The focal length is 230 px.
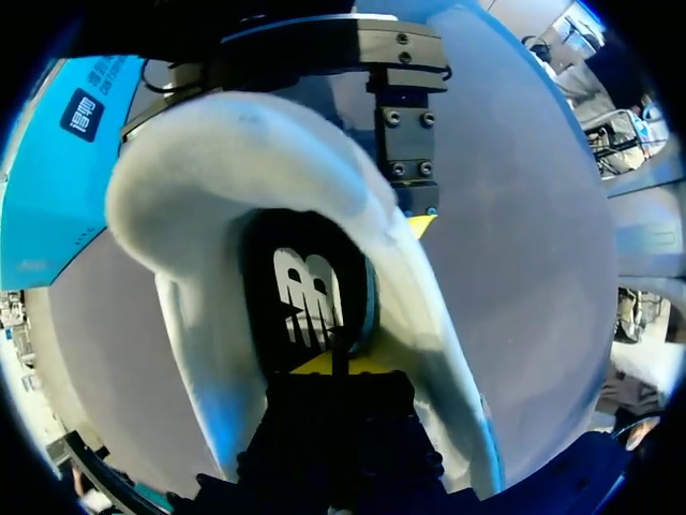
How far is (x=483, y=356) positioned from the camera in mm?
139

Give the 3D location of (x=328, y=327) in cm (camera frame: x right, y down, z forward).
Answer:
(-0.6, 3.2, 10.9)

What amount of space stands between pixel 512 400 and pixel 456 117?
261 mm

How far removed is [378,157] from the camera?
82mm

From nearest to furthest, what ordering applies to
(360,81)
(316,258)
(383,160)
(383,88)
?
(383,88) → (383,160) → (316,258) → (360,81)

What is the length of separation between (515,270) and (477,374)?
0.087m

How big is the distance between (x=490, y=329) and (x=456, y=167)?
0.404ft

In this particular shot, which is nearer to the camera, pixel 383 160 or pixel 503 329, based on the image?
pixel 383 160

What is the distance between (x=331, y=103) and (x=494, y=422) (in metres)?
0.311

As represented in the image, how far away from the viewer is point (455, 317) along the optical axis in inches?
5.45

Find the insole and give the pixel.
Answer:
[312,306]

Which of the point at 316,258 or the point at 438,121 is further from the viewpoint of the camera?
the point at 438,121

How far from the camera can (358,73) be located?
138 millimetres

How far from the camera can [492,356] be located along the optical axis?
139 mm

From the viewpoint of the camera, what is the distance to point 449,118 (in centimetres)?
14.0

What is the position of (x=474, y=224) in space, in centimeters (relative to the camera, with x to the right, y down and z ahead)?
(9.4, -2.7, 13.9)

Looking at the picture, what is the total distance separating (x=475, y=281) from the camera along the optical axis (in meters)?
0.139

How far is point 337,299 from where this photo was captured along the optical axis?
0.107m
